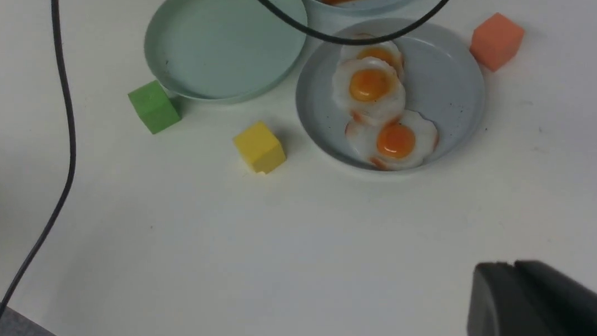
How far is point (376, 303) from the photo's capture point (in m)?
0.434

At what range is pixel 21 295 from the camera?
1.596 ft

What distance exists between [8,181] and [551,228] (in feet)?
1.794

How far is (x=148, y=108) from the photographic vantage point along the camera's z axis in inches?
20.39

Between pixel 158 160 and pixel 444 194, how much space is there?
295 millimetres

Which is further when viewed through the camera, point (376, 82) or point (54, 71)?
point (54, 71)

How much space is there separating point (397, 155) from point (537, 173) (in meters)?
0.131

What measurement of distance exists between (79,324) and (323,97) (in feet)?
1.059

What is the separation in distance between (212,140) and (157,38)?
0.150 metres

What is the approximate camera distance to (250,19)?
0.599 m

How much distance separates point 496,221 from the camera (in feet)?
1.490

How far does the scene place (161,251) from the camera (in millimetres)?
487

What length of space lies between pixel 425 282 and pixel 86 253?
0.324 m

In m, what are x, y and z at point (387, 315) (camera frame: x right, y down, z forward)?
(0.076, 0.126, 0.429)

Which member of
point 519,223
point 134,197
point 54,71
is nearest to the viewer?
point 519,223

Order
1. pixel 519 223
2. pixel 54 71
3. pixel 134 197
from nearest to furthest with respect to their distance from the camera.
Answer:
pixel 519 223, pixel 134 197, pixel 54 71

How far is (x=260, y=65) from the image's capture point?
566 mm

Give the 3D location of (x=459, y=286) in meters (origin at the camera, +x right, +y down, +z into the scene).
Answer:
(0.139, 0.102, 0.431)

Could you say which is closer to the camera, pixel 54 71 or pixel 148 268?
pixel 148 268

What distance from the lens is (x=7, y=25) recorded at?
0.668m

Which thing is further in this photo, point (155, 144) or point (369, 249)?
point (155, 144)

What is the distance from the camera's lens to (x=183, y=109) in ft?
1.847

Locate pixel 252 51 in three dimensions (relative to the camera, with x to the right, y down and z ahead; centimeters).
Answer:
(-5.3, -13.2, 57.7)
